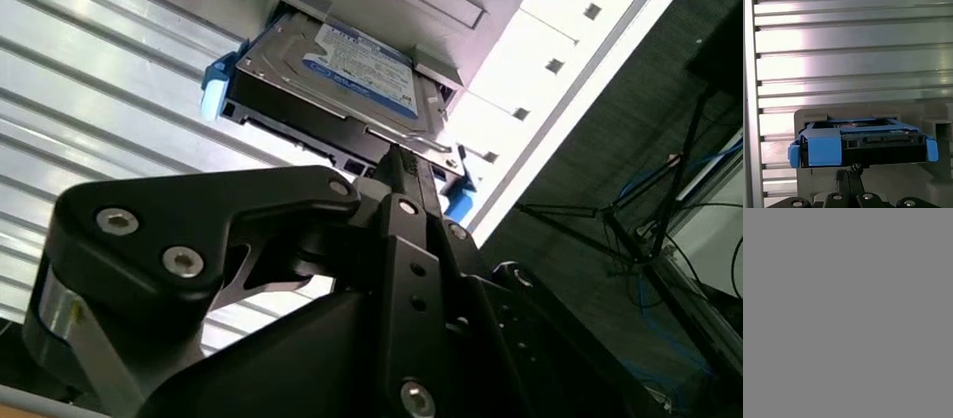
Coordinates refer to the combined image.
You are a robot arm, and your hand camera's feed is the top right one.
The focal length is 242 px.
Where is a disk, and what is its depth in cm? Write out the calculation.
Pixel: (861, 144)
Edge pixels: (790, 144), (935, 139)
Size in the image = √((935 - 790)² + (144 - 139)²) = 145 px
Real size ≈ 11.4 cm
Depth = focal length · real size / size in the image = 242 · 11.4 / 145 = 19.0 cm
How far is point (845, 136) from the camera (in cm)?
20.0
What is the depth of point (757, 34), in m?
0.35
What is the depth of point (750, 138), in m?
0.34
